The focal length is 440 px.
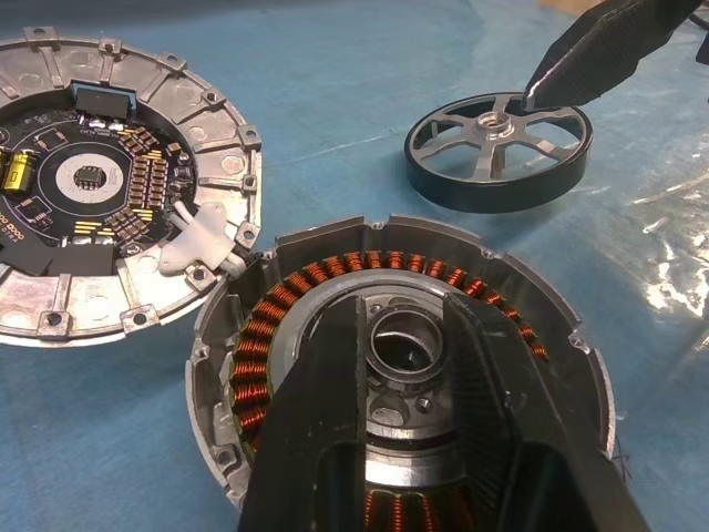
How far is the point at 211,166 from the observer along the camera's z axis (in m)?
0.122

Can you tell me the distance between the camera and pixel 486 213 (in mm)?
178

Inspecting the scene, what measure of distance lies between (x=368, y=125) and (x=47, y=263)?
0.587ft

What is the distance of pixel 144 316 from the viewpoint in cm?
10.2

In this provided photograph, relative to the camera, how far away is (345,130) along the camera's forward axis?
0.237 meters

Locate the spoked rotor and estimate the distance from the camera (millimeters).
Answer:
(494, 125), 190 millimeters

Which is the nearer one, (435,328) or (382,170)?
(435,328)

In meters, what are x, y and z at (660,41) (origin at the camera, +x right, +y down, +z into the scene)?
(0.095, -0.070, 0.132)

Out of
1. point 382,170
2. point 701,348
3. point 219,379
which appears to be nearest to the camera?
point 219,379

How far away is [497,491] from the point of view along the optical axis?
6.4 centimetres

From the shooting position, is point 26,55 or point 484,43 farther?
point 484,43

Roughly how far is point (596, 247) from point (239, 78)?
0.230 meters

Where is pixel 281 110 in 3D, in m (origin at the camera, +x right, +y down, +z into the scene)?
(-0.041, -0.091, 0.250)

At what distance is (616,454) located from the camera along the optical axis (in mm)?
117

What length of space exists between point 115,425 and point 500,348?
0.101 metres

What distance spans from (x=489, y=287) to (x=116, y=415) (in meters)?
0.108

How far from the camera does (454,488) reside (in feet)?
0.273

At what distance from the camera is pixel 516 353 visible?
7.4 centimetres
